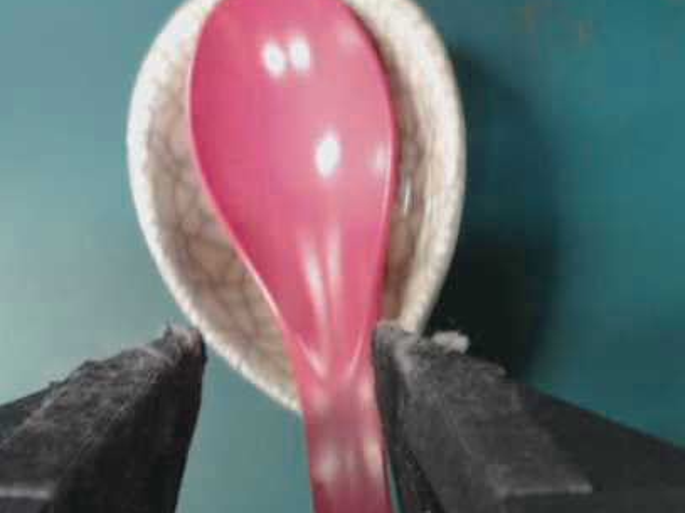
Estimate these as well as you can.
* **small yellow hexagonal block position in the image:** Small yellow hexagonal block not found.
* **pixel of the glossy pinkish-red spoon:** [310, 221]
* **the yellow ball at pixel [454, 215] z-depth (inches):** Not found.
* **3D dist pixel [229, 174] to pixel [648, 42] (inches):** 3.5
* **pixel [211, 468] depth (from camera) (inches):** 8.4
